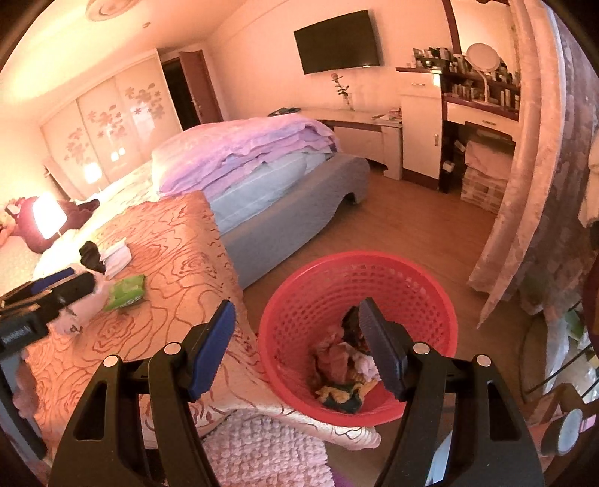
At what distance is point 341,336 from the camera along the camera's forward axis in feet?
0.997

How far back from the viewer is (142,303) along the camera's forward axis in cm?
22.7

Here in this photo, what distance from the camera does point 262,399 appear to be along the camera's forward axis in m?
0.153

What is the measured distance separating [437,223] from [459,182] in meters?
0.484

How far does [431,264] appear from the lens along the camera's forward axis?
89.2 cm

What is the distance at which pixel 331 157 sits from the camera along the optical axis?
1179 millimetres

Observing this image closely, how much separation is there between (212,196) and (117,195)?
111.4cm

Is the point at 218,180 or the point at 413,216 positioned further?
the point at 413,216

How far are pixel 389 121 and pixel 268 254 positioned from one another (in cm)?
115.0

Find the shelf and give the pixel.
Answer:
(476,71)

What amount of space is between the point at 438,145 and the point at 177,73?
3.842 meters

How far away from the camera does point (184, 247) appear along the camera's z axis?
29.3cm

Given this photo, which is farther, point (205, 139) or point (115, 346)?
point (205, 139)

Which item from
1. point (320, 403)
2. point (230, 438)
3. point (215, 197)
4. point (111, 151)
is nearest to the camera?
point (230, 438)

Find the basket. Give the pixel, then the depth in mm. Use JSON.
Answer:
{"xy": [325, 295], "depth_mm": 306}

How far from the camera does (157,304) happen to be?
0.729 feet

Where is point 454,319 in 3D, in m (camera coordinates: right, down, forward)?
(0.156, 0.073, 0.183)

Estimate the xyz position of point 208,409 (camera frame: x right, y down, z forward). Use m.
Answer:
(-0.067, 0.123, 0.133)

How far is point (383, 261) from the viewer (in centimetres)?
27.2
